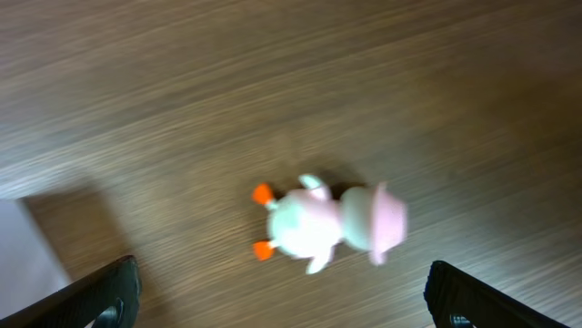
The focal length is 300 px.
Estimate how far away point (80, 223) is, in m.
0.239
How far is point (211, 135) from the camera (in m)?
0.253
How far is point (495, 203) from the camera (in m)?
0.283
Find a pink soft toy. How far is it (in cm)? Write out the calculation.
Location: (312, 222)
Edges: (267, 225), (405, 222)
Size in the image = √((405 − 267)² + (225 − 222)²) = 138 px
Actual size ≈ 10.5 cm
Distance = focal length × actual size ÷ size in the image = 300 × 10.5 ÷ 138 = 22.8 cm
